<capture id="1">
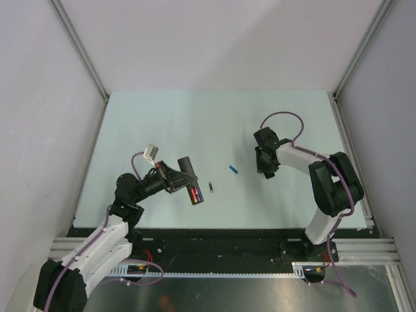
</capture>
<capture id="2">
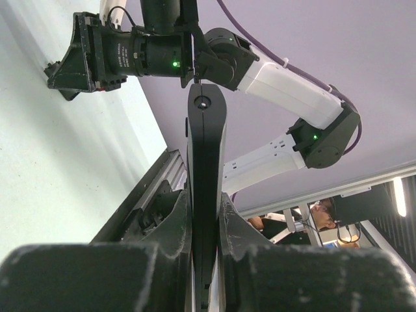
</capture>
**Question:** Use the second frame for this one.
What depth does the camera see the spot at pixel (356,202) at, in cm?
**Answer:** 98

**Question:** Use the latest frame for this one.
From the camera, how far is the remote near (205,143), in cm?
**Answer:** 8

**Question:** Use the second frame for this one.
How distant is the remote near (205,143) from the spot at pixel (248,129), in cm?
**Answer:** 77

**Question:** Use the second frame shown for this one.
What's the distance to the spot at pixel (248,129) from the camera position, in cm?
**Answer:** 83

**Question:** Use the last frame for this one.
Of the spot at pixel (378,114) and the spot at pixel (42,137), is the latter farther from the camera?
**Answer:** No.

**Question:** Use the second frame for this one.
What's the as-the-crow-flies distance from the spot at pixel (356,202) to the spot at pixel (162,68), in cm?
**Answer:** 94

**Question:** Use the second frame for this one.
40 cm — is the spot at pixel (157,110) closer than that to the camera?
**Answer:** No.

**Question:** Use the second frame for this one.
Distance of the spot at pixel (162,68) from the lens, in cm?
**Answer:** 35

